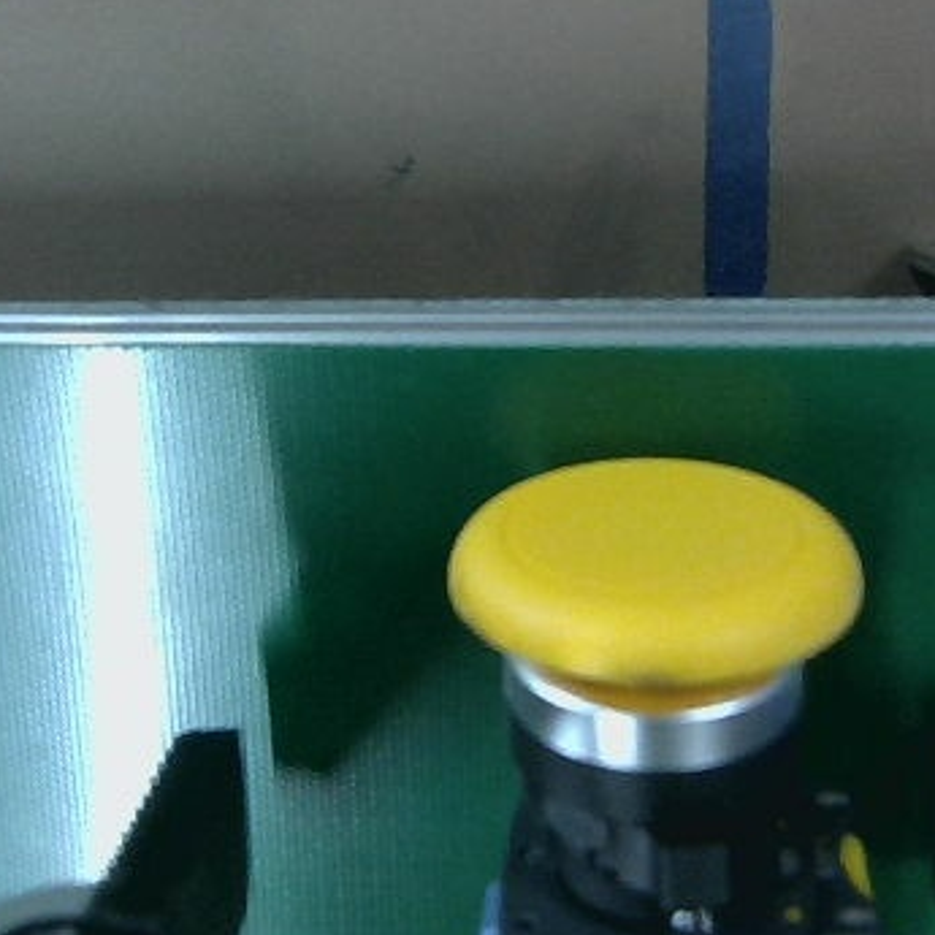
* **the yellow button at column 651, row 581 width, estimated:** 41 millimetres
